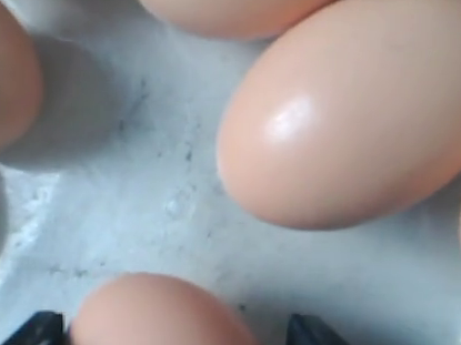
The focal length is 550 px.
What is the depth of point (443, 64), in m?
0.090
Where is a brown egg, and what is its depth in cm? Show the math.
Location: (364, 110)
Edges: (308, 19), (421, 199)
Span in the image = √((421 - 308)² + (199 - 19)²) = 213 px
Actual span ≈ 3.8 cm
Distance from the camera = focal length · actual span / span in the image = 550 · 3.8 / 213 = 9.8 cm
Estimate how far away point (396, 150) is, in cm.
9.3
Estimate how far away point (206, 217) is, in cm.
13.9
